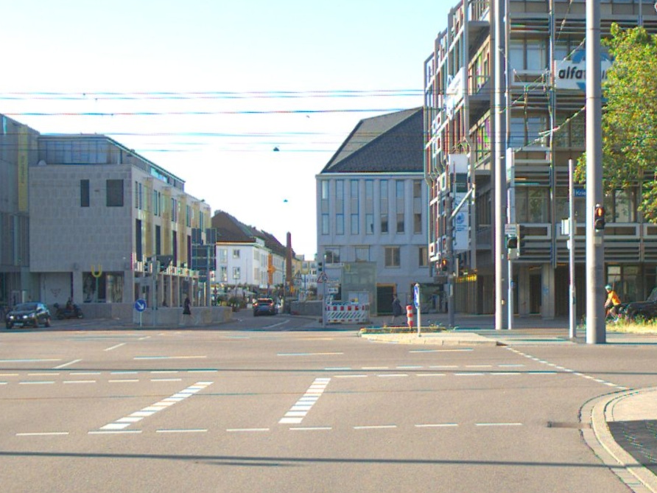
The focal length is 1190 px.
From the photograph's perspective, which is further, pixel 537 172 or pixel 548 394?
pixel 537 172

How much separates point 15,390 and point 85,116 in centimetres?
1953

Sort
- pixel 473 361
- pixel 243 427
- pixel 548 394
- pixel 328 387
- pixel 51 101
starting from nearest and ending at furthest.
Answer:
pixel 243 427 → pixel 548 394 → pixel 328 387 → pixel 473 361 → pixel 51 101

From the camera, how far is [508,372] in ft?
68.7

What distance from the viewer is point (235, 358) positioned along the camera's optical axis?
25.5m

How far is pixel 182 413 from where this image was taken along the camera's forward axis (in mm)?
14763

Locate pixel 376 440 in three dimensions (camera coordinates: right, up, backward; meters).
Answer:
(0.48, -1.85, -11.89)

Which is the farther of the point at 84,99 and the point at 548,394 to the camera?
the point at 84,99

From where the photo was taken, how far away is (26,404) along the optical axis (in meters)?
16.1

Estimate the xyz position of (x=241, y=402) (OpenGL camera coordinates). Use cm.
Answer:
(-116, -199, -1599)

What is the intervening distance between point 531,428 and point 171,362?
13.1m

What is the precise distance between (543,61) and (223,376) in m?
49.6

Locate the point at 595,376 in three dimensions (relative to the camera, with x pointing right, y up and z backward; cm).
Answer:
(458, -213, -2011)

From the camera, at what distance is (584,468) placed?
999 centimetres

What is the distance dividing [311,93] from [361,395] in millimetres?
18425

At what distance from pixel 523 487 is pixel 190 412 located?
21.6 feet

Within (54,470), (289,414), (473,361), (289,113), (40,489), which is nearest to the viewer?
(40,489)

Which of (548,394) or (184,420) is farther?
(548,394)

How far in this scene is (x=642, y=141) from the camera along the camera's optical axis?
200 ft

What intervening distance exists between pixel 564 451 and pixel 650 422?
106 inches

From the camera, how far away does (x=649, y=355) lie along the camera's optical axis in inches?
980

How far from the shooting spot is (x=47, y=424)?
13482mm

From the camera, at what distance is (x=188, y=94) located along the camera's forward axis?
113 ft
